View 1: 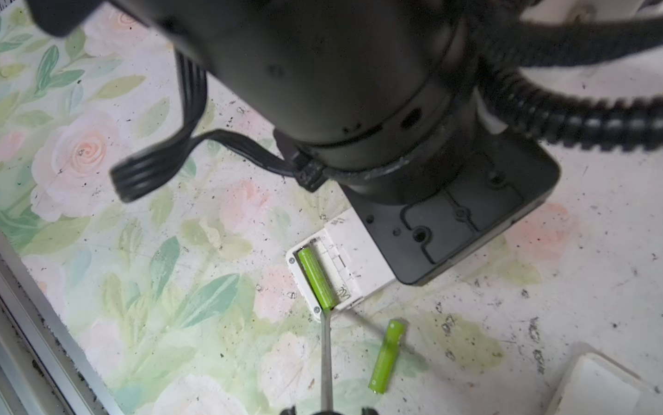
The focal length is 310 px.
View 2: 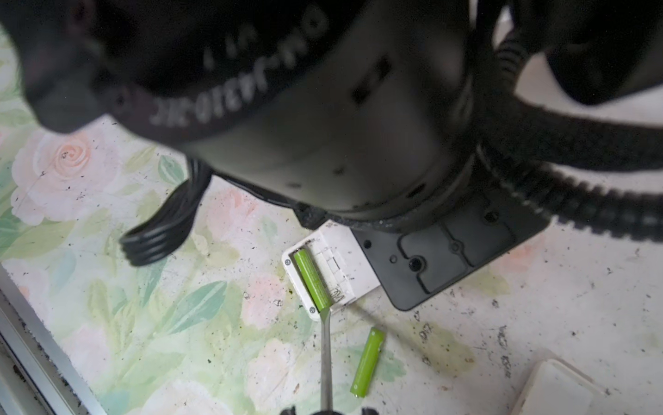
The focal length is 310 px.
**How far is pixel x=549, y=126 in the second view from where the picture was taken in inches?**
2.6

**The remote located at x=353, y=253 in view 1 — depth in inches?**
7.9

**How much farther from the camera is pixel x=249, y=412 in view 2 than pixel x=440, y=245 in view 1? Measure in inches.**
3.1

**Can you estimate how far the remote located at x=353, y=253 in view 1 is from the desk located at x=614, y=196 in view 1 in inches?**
7.4

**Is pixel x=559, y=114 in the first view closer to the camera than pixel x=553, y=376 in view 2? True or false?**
True

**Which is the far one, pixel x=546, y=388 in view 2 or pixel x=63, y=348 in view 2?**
pixel x=63, y=348 in view 2

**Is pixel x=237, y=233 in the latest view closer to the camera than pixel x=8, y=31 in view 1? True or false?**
True

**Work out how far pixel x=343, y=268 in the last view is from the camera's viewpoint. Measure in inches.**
8.2

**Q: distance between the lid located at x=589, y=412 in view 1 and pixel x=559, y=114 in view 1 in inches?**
7.3

